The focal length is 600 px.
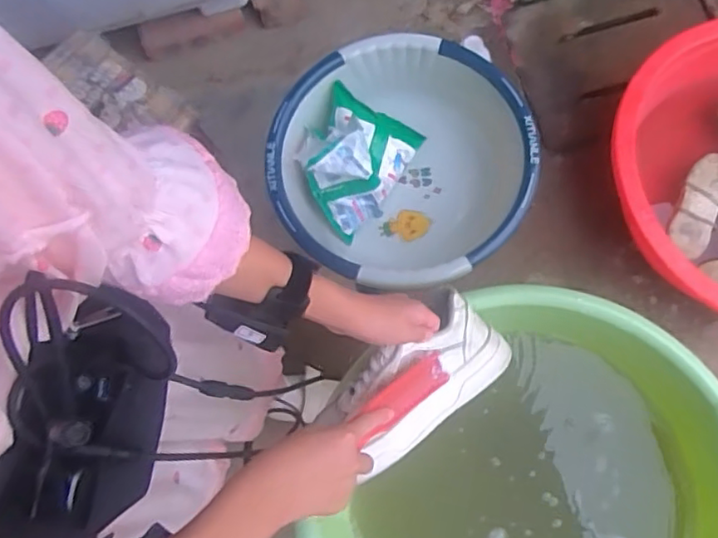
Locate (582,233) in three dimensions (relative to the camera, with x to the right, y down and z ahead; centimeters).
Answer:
(51.7, -8.1, 134.3)

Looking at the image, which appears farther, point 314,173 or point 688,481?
point 314,173

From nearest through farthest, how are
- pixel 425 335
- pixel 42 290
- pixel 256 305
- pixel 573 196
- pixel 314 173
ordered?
pixel 42 290 → pixel 256 305 → pixel 425 335 → pixel 314 173 → pixel 573 196

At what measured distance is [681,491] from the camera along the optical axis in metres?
0.682

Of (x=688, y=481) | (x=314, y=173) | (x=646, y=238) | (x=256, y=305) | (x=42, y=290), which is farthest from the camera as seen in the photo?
(x=646, y=238)

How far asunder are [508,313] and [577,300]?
7.8cm

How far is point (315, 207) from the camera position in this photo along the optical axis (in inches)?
34.67

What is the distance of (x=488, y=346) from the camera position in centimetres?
62.2

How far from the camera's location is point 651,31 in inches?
55.38

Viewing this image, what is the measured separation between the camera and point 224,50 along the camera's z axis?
150.1 cm

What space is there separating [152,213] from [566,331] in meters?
0.504

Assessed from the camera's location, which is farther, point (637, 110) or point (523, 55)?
point (523, 55)

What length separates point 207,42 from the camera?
4.916ft

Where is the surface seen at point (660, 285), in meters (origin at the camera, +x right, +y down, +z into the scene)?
(0.665, 0.036, 1.271)

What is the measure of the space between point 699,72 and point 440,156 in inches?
25.69

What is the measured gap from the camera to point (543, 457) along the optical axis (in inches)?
28.12

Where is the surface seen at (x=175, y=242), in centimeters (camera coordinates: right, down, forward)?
(-11.5, -1.8, 39.9)

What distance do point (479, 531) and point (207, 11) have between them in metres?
1.285

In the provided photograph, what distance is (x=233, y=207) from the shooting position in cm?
42.4

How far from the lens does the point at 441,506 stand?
718mm

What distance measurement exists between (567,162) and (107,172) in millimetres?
1215

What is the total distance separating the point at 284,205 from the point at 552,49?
96.1 centimetres

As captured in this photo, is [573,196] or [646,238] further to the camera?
[573,196]
